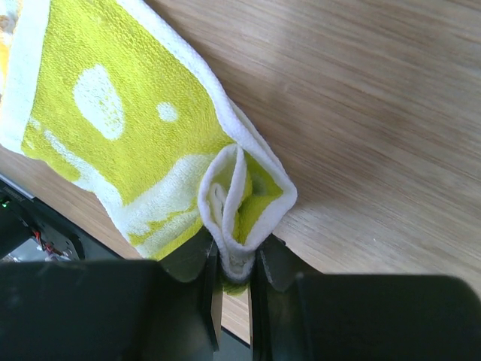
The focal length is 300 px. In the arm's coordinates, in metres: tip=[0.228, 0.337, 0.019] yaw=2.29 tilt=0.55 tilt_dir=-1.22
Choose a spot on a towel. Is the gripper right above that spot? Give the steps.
Towel: pixel (110, 99)
Going straight down, the gripper lands at: (243, 207)
Error right in the picture ≈ -0.065 m
Error up in the picture ≈ 0.050 m
Picture right, in the arm's axes = (cos(yaw), sin(yaw)) = (cos(2.29), sin(2.29)) = (-0.659, 0.752)
Picture up, in the arm's axes = (-sin(yaw), cos(yaw)) = (-0.752, -0.659)
Move = error right × picture right + error up × picture up = -0.065 × (-0.659, 0.752) + 0.050 × (-0.752, -0.659) = (0.005, -0.082) m
New position = tip + move = (0.228, 0.337) + (0.005, -0.082) = (0.233, 0.255) m
Length of the move = √(0.005² + (-0.082)²) = 0.082 m
Lined up (within 0.02 m)? 0.082 ≥ 0.02, so no
